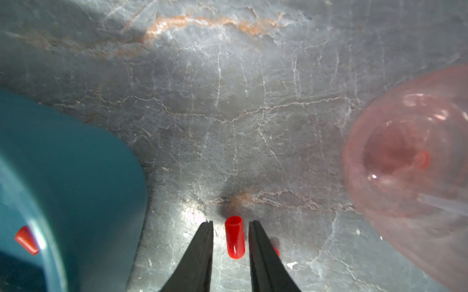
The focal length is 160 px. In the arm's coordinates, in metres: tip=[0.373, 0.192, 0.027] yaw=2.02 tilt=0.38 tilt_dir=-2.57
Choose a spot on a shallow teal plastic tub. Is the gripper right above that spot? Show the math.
Shallow teal plastic tub: at (73, 185)
Going straight down, the gripper lands at: (232, 228)
Error right in the picture ≈ -0.051 m
Error up in the picture ≈ 0.040 m
Picture right, in the arm's axes = (cos(yaw), sin(yaw)) = (cos(2.02), sin(2.02)) = (-0.434, 0.901)
Picture up, in the arm's axes = (-sin(yaw), cos(yaw)) = (-0.901, -0.434)
Move = error right × picture right + error up × picture up = -0.051 × (-0.434, 0.901) + 0.040 × (-0.901, -0.434) = (-0.014, -0.063) m
Target = tip + move = (0.373, 0.192) + (-0.014, -0.063) = (0.359, 0.129) m
Length of the move = √((-0.014)² + (-0.063)²) = 0.065 m
Lined up (within 0.02 m)? 0.065 ≥ 0.02, so no
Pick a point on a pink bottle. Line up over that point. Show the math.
Pink bottle: at (405, 152)
Going straight down, the gripper lands at: (232, 228)
Error right in the picture ≈ 0.101 m
Error up in the picture ≈ 0.044 m
Picture right, in the arm's axes = (cos(yaw), sin(yaw)) = (cos(2.02), sin(2.02)) = (-0.434, 0.901)
Picture up, in the arm's axes = (-sin(yaw), cos(yaw)) = (-0.901, -0.434)
Move = error right × picture right + error up × picture up = 0.101 × (-0.434, 0.901) + 0.044 × (-0.901, -0.434) = (-0.083, 0.072) m
Target = tip + move = (0.373, 0.192) + (-0.083, 0.072) = (0.290, 0.264) m
Length of the move = √((-0.083)² + 0.072²) = 0.110 m
Lined up before the move (within 0.02 m)? 0.110 ≥ 0.02, so no
